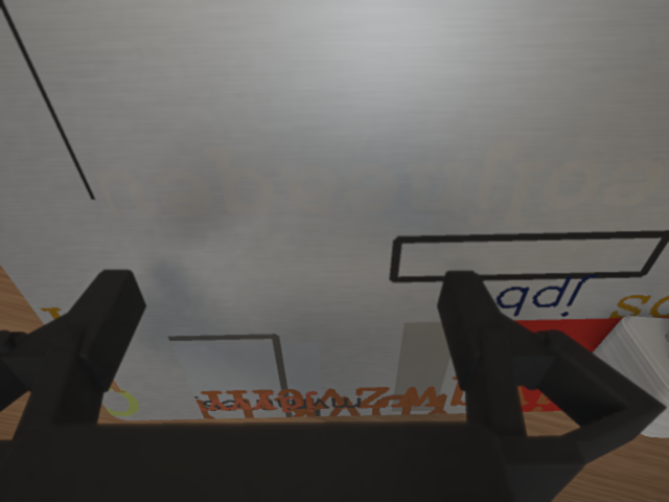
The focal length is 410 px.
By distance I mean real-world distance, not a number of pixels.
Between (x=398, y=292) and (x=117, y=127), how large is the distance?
10.5cm

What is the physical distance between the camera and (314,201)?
126mm

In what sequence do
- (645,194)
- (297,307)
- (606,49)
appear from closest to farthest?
(606,49), (645,194), (297,307)

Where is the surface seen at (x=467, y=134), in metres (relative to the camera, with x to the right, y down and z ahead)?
(0.037, -0.032, 0.112)

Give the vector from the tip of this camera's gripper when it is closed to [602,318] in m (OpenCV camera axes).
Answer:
(0.121, 0.016, 0.039)

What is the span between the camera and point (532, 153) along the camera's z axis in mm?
116

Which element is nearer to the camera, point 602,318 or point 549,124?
point 549,124

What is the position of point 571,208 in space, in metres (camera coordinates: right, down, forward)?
(0.075, -0.013, 0.129)

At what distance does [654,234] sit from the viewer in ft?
0.447

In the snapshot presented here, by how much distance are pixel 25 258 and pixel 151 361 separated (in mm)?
65

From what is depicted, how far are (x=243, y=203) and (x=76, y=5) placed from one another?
6.1cm

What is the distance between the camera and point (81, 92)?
0.340 ft

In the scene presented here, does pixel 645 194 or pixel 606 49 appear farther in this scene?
pixel 645 194

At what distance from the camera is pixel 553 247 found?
139 millimetres

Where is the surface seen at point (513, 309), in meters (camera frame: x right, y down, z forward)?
(0.070, 0.023, 0.159)

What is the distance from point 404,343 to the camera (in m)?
0.172

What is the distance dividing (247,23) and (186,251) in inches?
2.94

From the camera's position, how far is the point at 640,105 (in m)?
0.108

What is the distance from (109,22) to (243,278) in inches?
3.31

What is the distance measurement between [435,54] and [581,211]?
7.2 centimetres

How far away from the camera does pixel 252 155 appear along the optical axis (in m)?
0.115

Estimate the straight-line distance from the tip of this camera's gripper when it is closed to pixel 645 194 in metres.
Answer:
0.113

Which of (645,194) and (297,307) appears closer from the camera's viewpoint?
(645,194)

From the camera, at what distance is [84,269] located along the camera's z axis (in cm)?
14.3

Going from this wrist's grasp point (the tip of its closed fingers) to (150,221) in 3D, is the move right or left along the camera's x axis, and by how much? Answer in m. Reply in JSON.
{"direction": "left", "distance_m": 0.046}

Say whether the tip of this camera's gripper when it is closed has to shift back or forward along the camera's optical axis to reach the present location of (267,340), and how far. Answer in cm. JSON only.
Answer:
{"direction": "forward", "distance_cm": 4.5}

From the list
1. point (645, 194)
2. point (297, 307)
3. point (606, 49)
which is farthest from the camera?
point (297, 307)
